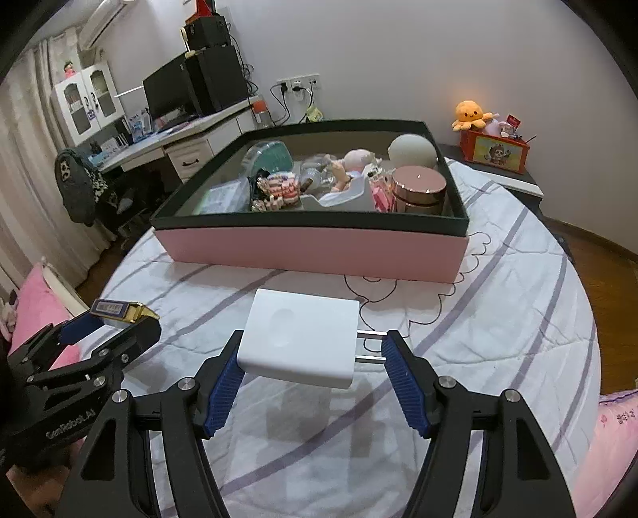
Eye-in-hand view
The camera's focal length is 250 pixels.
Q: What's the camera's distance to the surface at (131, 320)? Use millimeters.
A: 121 millimeters
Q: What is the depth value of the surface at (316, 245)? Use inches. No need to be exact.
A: 7 inches
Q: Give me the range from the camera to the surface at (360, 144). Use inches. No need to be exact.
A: 12 inches
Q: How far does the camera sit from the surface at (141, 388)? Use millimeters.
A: 144 millimeters
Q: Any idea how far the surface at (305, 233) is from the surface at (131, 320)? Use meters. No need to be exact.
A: 0.13 meters
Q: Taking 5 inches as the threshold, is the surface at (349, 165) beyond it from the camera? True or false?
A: true
